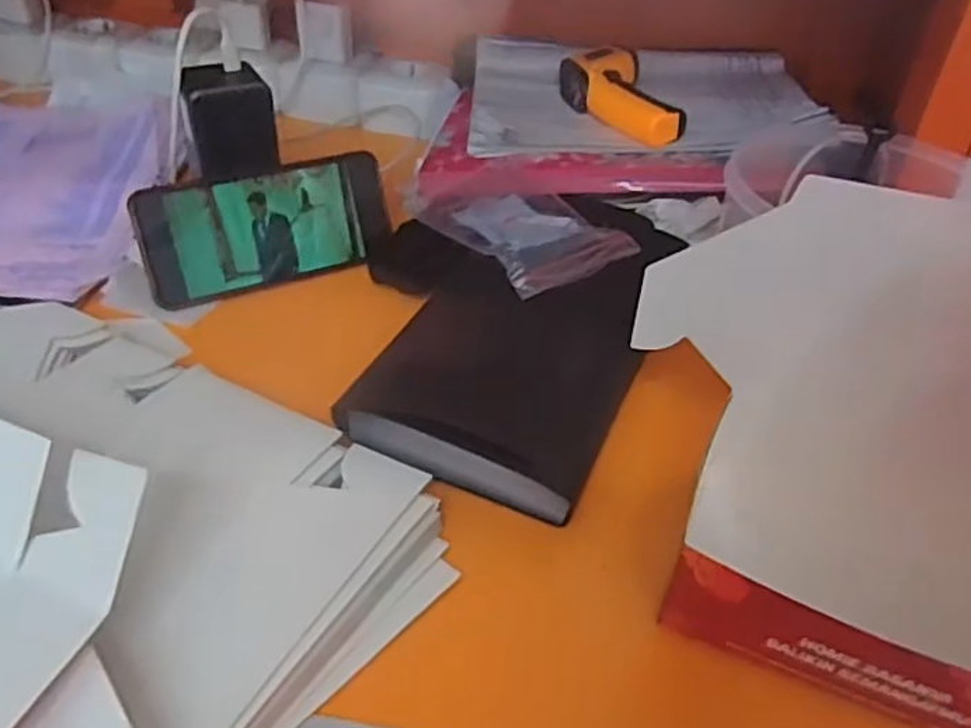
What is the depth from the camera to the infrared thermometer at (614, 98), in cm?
67.1
